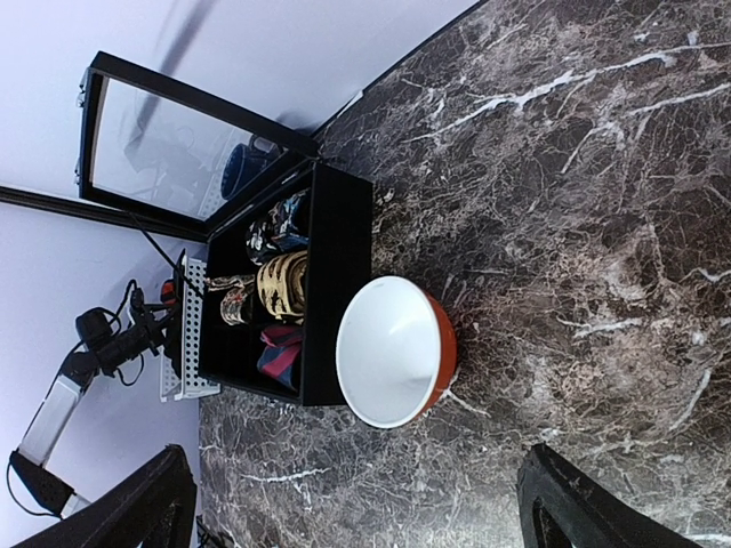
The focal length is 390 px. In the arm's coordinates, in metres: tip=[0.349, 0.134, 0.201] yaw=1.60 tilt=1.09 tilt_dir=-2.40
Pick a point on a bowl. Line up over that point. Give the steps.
Bowl: pixel (396, 341)
Going straight down, the gripper lands at: (592, 409)
Offset right in the image ≈ -0.160 m
Offset up in the image ≈ 0.063 m
Image right, in the arm's axes = (cos(yaw), sin(yaw)) = (cos(1.60), sin(1.60)) = (-0.029, 1.000)
Image up, in the arm's axes = (-sin(yaw), cos(yaw)) = (-1.000, -0.029)
Move = offset right × image right + offset up × image up = -0.160 × (-0.029, 1.000) + 0.063 × (-1.000, -0.029) = (-0.058, -0.162) m
Goal = tip + move = (0.349, 0.134) + (-0.058, -0.162) = (0.291, -0.028) m
Distance to move = √((-0.058)² + (-0.162)²) = 0.172 m
Lined up before the move (within 0.02 m)? 0.172 ≥ 0.02, so no
